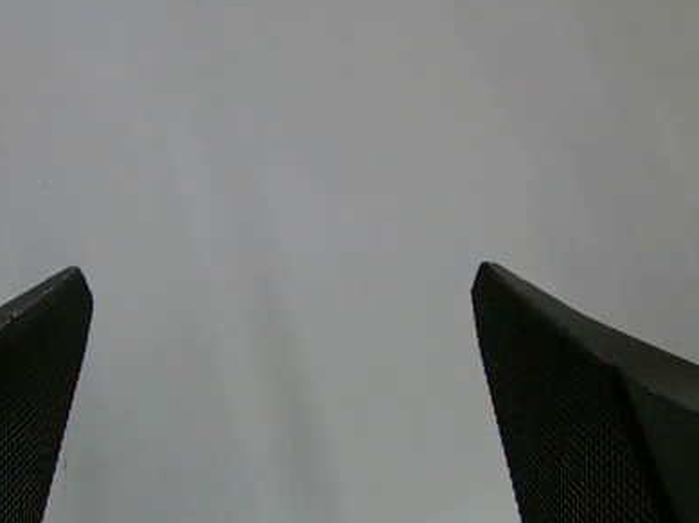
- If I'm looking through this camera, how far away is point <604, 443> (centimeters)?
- 9.6 cm
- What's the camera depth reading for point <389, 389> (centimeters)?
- 41.3 cm
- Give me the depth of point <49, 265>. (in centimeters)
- 41.2 cm
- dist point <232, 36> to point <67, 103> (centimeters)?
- 13.1 cm
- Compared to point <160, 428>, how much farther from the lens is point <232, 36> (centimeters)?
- 11.8 cm
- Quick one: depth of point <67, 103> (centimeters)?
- 46.0 cm
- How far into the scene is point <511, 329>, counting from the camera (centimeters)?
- 13.3 cm
